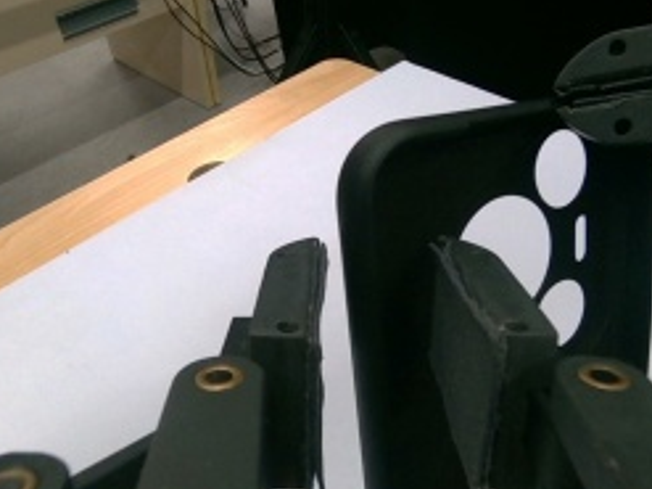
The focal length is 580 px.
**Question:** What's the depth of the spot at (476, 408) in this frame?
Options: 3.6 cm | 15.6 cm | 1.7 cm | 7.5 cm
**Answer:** 7.5 cm

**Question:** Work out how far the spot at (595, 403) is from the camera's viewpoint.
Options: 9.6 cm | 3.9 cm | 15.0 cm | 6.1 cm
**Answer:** 6.1 cm

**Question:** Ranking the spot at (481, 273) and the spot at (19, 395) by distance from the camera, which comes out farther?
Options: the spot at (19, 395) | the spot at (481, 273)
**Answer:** the spot at (19, 395)

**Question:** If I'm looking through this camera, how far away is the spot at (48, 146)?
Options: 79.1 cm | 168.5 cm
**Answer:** 168.5 cm

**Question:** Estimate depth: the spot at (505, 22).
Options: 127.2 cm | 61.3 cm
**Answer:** 127.2 cm

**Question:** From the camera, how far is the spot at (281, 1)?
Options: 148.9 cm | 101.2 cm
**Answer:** 148.9 cm

